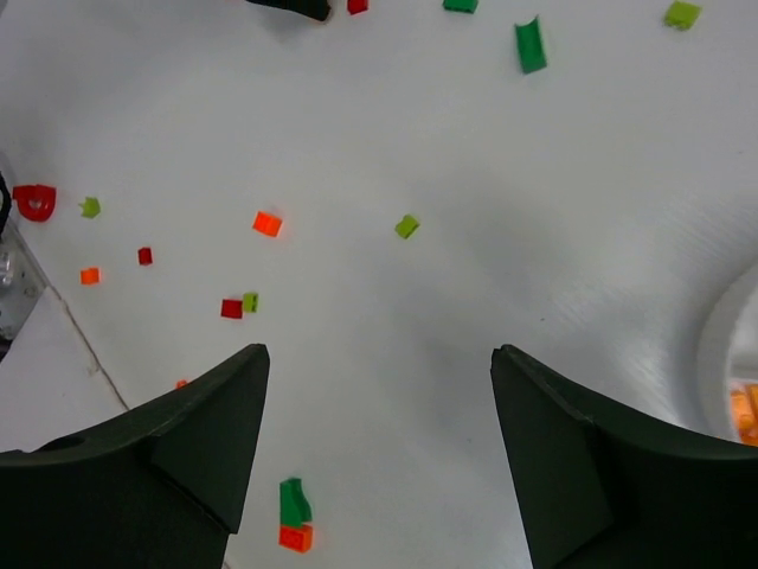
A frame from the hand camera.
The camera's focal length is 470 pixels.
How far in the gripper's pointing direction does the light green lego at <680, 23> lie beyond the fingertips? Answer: Close to 21.7 centimetres.
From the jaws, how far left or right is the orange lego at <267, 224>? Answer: My estimate is 9.4 centimetres to the left.
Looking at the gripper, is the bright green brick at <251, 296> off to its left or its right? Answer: Should be left.
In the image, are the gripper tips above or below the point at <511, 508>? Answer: The gripper tips appear above the point at <511, 508> in the image.
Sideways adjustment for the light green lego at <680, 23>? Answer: Just about 17.9 centimetres to the right.
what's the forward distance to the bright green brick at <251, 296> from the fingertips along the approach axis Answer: Roughly 17.3 centimetres ahead of the tips.
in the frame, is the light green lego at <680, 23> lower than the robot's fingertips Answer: No.
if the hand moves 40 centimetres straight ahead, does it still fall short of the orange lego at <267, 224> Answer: no
